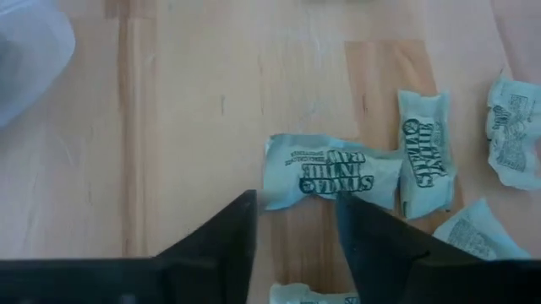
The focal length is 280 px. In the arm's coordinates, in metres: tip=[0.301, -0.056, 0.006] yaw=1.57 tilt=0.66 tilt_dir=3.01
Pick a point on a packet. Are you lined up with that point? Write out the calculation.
Packet: at (333, 172)
Spot straight below the gripper: (298, 202)
Gap right in the image: about 0.014 m
Gap up in the image: about 0.011 m
Image right, in the arm's axes = (cos(yaw), sin(yaw)) = (cos(1.57), sin(1.57)) = (0.001, 1.000)
Image up, in the arm's axes = (-sin(yaw), cos(yaw)) = (-1.000, 0.001)
Move = gap right * image right + gap up * image up = 0.014 * (0.001, 1.000) + 0.011 * (-1.000, 0.001) = (-0.011, 0.014) m
Target = tip + move = (0.301, -0.056) + (-0.011, 0.014) = (0.290, -0.042) m
Length of the move = sqrt((-0.011)^2 + 0.014^2) = 0.018 m
Lined up (within 0.02 m)? 0.018 < 0.02, so yes
